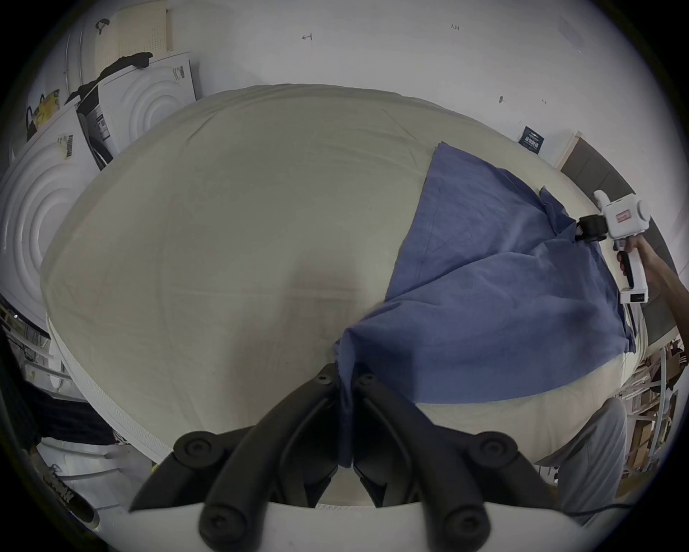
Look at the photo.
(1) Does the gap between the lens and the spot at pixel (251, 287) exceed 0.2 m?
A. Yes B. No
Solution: B. No
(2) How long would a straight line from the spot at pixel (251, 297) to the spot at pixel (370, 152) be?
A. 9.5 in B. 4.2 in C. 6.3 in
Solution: A. 9.5 in
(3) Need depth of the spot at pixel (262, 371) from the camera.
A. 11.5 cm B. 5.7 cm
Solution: A. 11.5 cm
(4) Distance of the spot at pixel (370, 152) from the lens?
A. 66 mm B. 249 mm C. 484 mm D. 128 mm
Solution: B. 249 mm
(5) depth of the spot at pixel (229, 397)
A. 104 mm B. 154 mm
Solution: A. 104 mm
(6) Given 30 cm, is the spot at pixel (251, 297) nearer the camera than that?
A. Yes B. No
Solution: A. Yes
